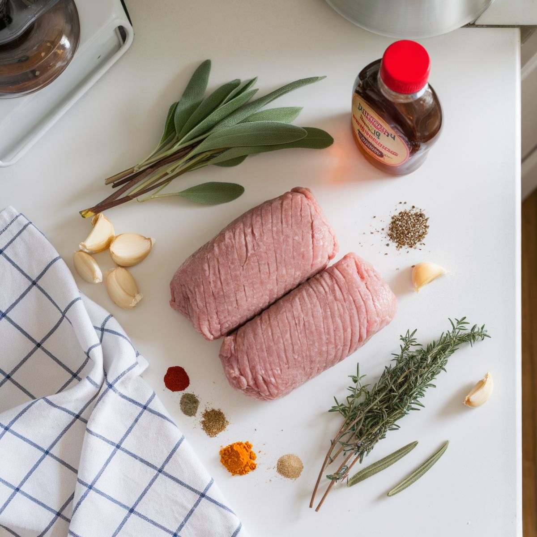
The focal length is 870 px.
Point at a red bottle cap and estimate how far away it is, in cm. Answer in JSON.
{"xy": [405, 66], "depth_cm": 52.5}
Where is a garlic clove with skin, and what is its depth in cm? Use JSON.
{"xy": [130, 249], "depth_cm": 61.2}
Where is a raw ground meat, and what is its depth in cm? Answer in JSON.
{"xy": [308, 330], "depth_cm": 58.1}
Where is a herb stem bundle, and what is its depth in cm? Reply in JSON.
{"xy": [213, 139], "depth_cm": 60.2}
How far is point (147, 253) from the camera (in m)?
0.62
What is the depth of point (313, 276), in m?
0.60
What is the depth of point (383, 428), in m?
0.58
